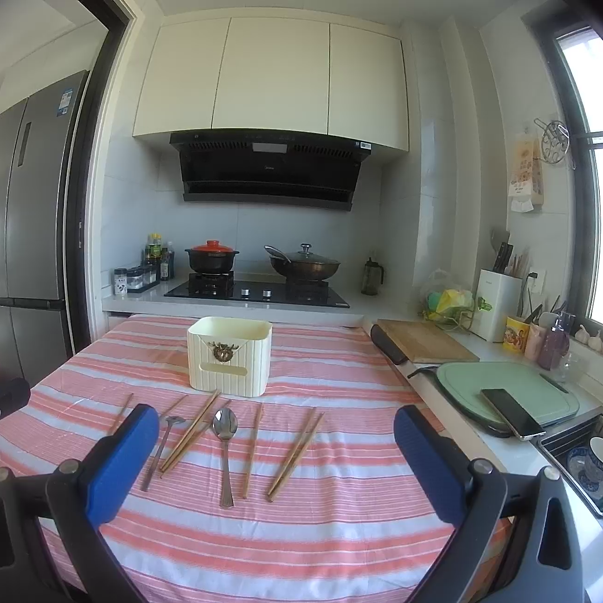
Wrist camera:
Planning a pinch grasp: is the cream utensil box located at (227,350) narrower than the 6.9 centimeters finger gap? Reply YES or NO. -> NO
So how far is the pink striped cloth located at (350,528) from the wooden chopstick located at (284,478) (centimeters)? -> It's about 12.2 centimeters.
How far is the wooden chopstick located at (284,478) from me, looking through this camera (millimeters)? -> Maybe 357 millimeters.
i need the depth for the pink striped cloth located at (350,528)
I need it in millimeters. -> The depth is 270 millimeters.
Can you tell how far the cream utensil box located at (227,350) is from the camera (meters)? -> Maybe 0.532 meters.
